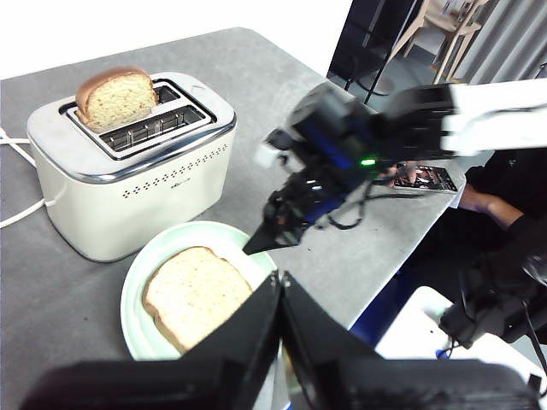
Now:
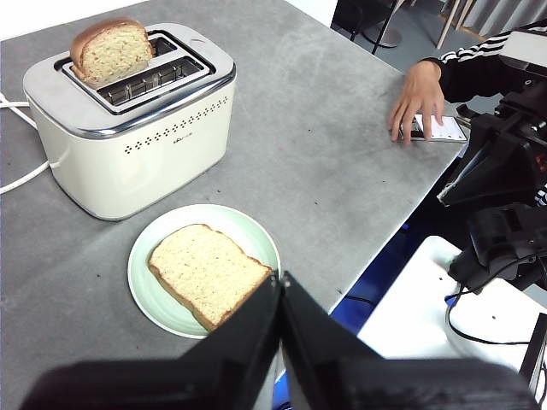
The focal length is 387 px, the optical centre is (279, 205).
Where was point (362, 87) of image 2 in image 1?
hidden
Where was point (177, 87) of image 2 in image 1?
[178, 135]
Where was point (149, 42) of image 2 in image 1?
[153, 90]
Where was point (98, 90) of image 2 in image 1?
[101, 136]
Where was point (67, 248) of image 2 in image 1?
[55, 289]
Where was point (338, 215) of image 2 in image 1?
[330, 262]
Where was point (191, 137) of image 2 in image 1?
[189, 182]
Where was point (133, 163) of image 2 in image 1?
[130, 207]
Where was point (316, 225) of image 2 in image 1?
[309, 272]
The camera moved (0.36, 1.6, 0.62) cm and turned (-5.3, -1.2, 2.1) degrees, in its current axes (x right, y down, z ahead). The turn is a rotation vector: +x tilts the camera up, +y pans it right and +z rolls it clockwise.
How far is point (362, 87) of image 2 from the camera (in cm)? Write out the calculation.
Match in image 1: hidden, so can't triangulate
Depth ≈ 89.8 cm
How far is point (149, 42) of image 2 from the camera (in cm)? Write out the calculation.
Match in image 1: (153, 90)
Lens distortion: small
Corrected for the turn = (153, 90) rotated by (5.3, 1.2, -2.1) degrees = (153, 56)
Shift in y = 56 - 42 = 14 px
Pixels from centre = 56 - 205 = -149 px
Depth = (focal length · move down - pixels from centre · move ahead) / shift = (387 · 1.6 - (-149) · 0.62) / 14 = (619.2 - (-92.38)) / 14 = 711.58 / 14 = 50.8 cm
